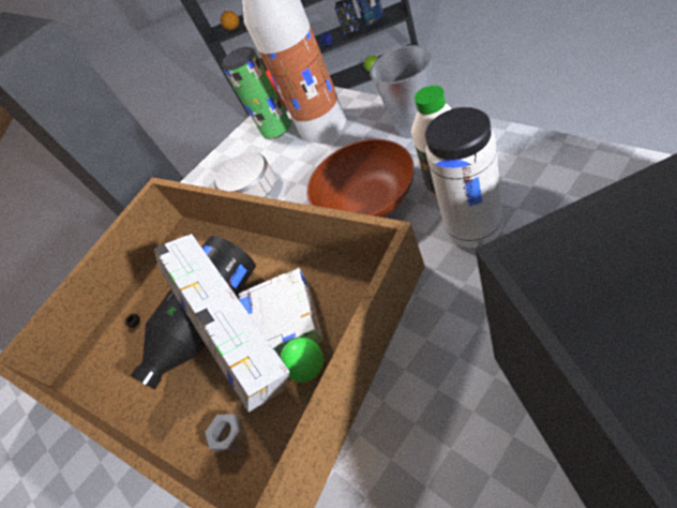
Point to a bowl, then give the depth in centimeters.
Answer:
(363, 178), 61.9 centimeters

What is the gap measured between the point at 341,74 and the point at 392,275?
2041 millimetres

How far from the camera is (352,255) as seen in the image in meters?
0.55

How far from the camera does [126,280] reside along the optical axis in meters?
0.65

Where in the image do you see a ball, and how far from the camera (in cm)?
[302, 359], 44.0 cm

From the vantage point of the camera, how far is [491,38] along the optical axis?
2.06m

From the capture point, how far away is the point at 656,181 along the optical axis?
289 mm

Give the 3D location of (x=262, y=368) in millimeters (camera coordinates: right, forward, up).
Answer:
(-69, 426, -104)

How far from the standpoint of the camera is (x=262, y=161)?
664mm

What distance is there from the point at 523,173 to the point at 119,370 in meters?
0.53

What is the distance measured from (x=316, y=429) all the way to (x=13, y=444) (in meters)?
0.41

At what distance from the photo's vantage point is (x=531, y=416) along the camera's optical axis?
1.229ft

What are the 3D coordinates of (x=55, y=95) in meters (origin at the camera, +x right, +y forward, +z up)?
(-0.834, 1.383, 0.466)

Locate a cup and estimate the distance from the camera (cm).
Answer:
[403, 90], 56.9 cm

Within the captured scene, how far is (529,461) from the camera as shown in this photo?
14.36 inches

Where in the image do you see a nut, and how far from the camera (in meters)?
[219,430], 0.461 meters

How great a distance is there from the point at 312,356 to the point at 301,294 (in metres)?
0.08

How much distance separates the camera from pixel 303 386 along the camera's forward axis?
0.47m
